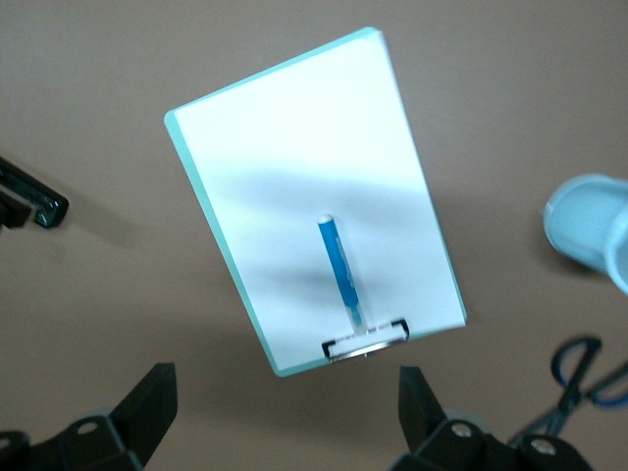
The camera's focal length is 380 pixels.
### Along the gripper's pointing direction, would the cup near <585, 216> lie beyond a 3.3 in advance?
yes

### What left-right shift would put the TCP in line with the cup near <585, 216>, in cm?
23.7 right

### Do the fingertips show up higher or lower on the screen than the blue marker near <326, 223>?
lower

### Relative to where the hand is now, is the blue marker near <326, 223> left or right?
right

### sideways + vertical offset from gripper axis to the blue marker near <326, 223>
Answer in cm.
2.3 right, 4.8 up

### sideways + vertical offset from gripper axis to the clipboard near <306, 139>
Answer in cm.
0.3 right, 13.0 up

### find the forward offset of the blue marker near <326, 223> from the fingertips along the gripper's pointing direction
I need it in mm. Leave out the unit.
223

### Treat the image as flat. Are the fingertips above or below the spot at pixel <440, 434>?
above

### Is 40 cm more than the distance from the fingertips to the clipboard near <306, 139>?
yes

